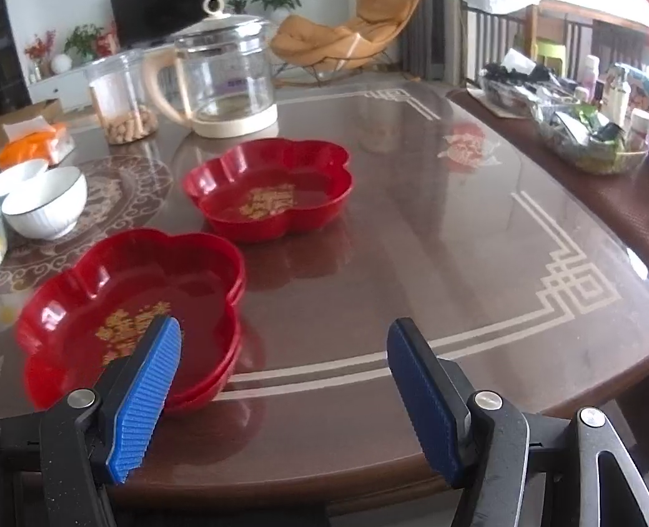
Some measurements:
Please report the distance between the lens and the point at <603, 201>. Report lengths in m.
I'd estimate 0.495m.
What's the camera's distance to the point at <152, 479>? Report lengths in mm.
It's 190mm away.
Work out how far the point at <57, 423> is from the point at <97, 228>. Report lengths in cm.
Around 40.2cm.
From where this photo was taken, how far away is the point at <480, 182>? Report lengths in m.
Its depth is about 0.424m.
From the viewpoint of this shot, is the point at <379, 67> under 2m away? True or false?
False
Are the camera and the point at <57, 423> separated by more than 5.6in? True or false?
False
